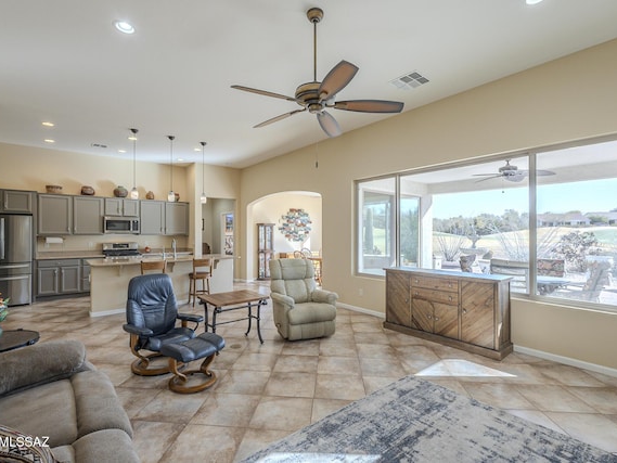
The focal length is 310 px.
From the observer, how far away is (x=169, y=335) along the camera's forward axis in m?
3.14

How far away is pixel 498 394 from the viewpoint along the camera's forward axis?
276cm

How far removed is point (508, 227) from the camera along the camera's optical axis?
13.2 feet

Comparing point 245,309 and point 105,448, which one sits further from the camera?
point 245,309

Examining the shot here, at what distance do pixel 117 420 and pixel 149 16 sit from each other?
3.05 meters

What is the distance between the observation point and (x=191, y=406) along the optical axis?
8.35 feet

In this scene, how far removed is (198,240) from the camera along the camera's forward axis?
8238 millimetres

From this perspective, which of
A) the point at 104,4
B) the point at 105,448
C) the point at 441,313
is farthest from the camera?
the point at 441,313

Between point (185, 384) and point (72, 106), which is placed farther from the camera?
point (72, 106)

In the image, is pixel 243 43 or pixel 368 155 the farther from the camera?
pixel 368 155

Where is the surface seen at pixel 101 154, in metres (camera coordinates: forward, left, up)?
(7.33, 4.98, 1.85)

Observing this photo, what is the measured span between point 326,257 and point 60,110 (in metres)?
5.02

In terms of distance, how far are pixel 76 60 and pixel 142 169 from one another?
5.12 meters

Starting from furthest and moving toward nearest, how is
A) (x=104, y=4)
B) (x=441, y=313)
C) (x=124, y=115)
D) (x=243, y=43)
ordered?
(x=124, y=115) > (x=441, y=313) > (x=243, y=43) > (x=104, y=4)

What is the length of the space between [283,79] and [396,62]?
4.27ft

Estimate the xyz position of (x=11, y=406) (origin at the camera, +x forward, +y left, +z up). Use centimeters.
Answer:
(168, 165, -97)

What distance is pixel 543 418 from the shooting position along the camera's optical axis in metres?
2.41

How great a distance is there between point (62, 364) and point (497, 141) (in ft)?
15.9

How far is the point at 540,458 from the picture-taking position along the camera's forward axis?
1923 mm

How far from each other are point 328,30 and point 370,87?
121 cm

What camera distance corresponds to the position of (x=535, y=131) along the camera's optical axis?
3601mm

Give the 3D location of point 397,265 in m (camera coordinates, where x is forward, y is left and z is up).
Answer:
(5.27, -1.50, -0.57)

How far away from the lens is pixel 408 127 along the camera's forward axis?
4.84m
